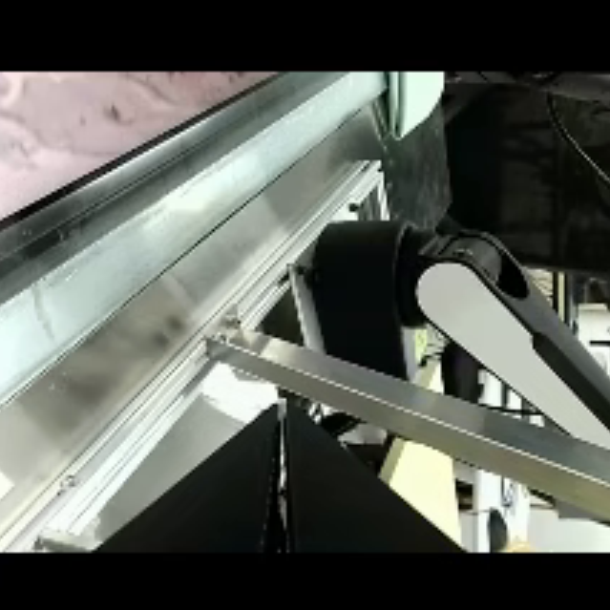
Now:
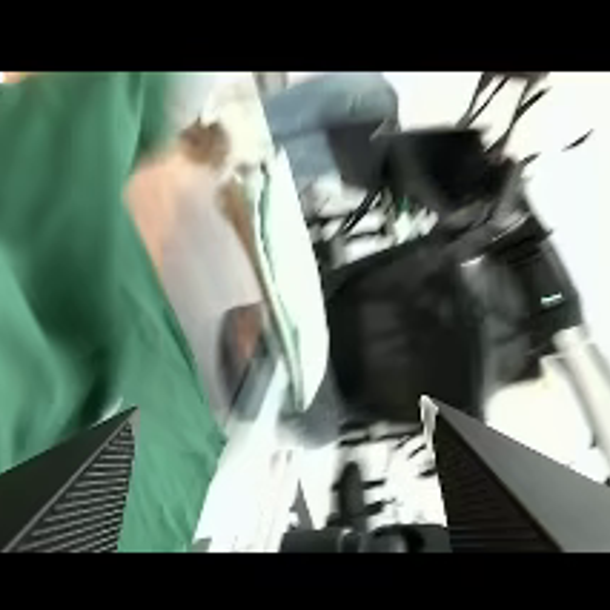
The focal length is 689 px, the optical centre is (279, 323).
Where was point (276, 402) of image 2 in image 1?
[362, 95]
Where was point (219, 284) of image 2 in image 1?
out of view
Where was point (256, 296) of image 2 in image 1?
out of view
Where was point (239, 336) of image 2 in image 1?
out of view
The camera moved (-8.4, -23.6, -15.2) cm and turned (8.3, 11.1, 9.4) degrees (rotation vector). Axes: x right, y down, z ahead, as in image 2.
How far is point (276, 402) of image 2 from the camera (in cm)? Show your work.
Match in image 1: (362, 95)
Lens distortion: small
Corrected for the turn = (362, 95) rotated by (-8.3, -11.1, -9.4) degrees = (199, 202)
Shift in y = 202 − 402 = -200 px
Pixels from centre = 202 − 323 = -121 px
Depth = (focal length × move down − pixels from centre × move ahead) / shift = (689 × (-23.6) − (-121) × (-15.2)) / (-200) = (-16260.4 − 1839.2) / (-200) = -18099.6 / (-200) = 90.5 cm
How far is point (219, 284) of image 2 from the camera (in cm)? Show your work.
Match in image 1: out of view, so can't triangulate
Estimated depth ≈ 76.6 cm
